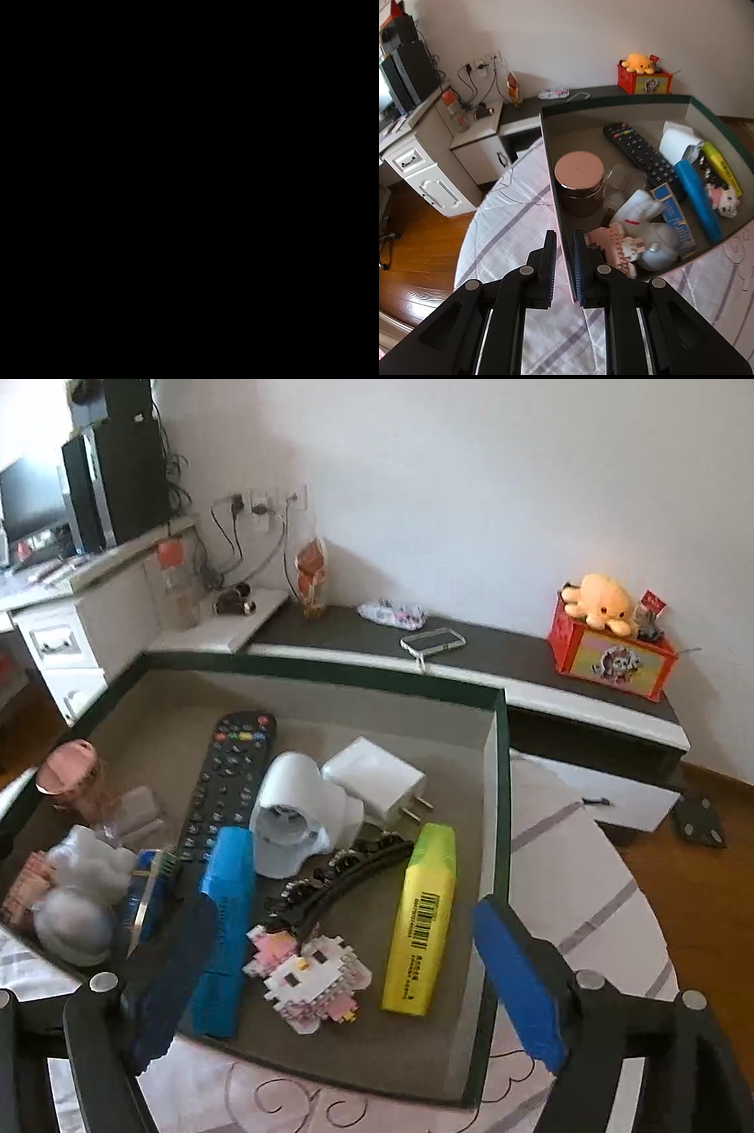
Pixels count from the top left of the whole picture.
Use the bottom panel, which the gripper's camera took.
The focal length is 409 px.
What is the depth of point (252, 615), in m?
1.03
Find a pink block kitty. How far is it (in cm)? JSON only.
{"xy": [312, 973], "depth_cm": 15.9}
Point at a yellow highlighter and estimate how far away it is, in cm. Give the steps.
Position in the image: (420, 910)
Endpoints: (395, 914), (450, 925)
Apparent size = √((450 - 395)² + (925 - 914)²) = 56 px
True size ≈ 2.7 cm
Depth = focal length · true size / apparent size = 409 · 2.7 / 56 = 19.7 cm
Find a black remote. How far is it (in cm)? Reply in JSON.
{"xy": [229, 781], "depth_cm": 24.3}
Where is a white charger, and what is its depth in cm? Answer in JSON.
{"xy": [375, 781], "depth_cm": 23.2}
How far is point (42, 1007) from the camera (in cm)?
6.0
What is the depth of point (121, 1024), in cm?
6.1
